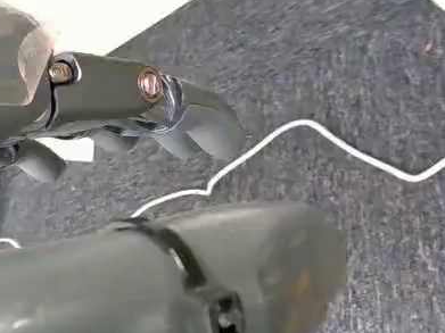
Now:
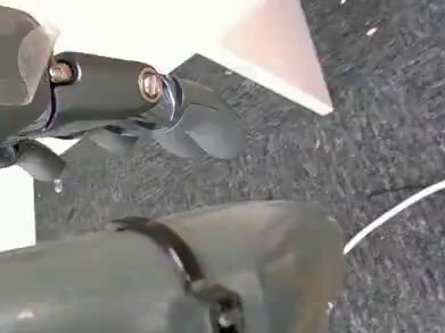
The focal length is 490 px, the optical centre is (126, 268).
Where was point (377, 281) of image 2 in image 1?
out of view
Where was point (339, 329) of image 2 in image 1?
[403, 256]
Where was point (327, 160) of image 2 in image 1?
[435, 67]
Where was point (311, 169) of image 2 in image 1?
[413, 76]
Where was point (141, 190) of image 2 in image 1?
[215, 82]
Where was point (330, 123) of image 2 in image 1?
out of view
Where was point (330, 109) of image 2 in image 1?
out of view
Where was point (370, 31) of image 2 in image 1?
out of view
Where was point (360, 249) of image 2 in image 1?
out of view
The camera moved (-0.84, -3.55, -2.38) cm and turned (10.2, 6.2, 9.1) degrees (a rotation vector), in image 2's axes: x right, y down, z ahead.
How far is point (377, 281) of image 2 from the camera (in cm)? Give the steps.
In image 1: out of view, so can't triangulate
Depth by eye ≈ 63.5 cm
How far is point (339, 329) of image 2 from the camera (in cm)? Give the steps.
In image 1: (403, 256)
Lens distortion: small
Without the rotation = (403, 256) rotated by (-10.2, -6.2, -9.1) degrees = (340, 304)
Parallax in y = 304 − 329 = -25 px
Pixels from centre = 304 − 268 = 36 px
Depth = (focal length × move down − pixels from centre × move ahead) / parallax = (490 × (-3.55) − 36 × (-2.38)) / (-25) = (-1739.5 − (-85.68)) / (-25) = -1653.82 / (-25) = 66.2 cm
